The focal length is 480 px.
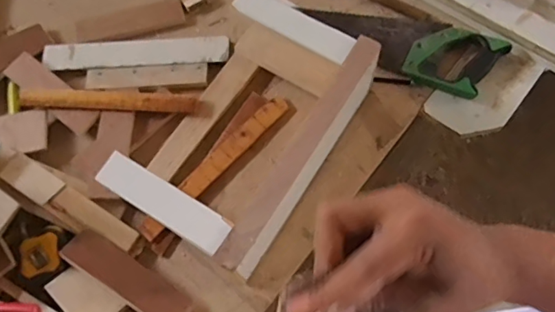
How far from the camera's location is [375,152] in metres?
0.746

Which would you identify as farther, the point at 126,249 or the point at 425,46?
the point at 425,46

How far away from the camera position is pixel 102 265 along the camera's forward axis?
0.682 m

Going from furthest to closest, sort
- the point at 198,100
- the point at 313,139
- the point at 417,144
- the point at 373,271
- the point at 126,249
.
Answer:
1. the point at 417,144
2. the point at 198,100
3. the point at 126,249
4. the point at 313,139
5. the point at 373,271

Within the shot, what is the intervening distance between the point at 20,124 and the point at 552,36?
859 mm

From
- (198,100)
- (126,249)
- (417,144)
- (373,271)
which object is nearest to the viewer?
(373,271)

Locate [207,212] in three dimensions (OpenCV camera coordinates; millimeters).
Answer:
(-88, 71, 615)

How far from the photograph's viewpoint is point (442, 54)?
787 mm

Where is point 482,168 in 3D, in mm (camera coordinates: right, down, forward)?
(616, 36, 1457)

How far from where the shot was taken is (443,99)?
0.766m

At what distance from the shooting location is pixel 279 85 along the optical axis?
81.2 centimetres

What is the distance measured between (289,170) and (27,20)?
60.9 centimetres

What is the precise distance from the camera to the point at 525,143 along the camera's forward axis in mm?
1551

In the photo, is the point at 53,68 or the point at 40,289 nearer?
the point at 40,289

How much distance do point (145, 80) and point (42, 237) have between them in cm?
29.9

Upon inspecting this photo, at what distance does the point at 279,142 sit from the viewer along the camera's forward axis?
2.572ft

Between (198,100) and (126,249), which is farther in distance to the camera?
(198,100)

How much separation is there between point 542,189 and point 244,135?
111.7 cm

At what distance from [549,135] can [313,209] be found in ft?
3.711

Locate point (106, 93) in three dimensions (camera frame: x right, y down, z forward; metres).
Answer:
(-0.280, -0.102, 0.795)

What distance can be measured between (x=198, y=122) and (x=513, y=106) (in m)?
0.499

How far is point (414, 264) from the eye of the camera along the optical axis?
284 mm

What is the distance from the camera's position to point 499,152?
1465 millimetres
